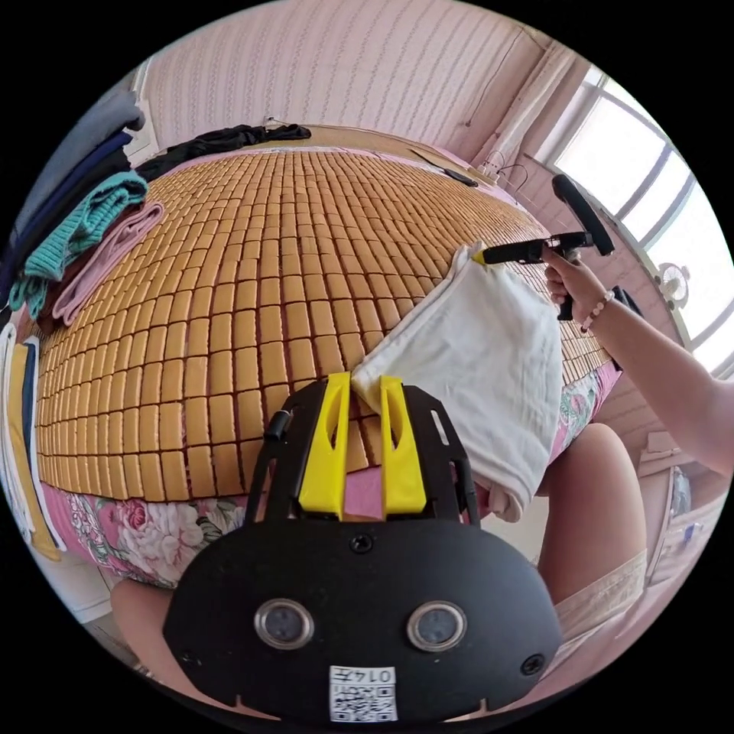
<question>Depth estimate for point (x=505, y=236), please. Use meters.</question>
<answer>0.493 meters</answer>
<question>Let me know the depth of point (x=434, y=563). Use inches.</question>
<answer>1.6 inches</answer>
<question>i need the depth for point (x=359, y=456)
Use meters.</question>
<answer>0.175 meters</answer>
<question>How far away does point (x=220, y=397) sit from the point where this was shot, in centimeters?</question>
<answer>16.3 centimeters</answer>
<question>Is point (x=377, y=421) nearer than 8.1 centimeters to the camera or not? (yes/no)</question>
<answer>No</answer>
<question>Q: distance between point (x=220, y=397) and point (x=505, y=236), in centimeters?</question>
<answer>76.3 centimeters</answer>
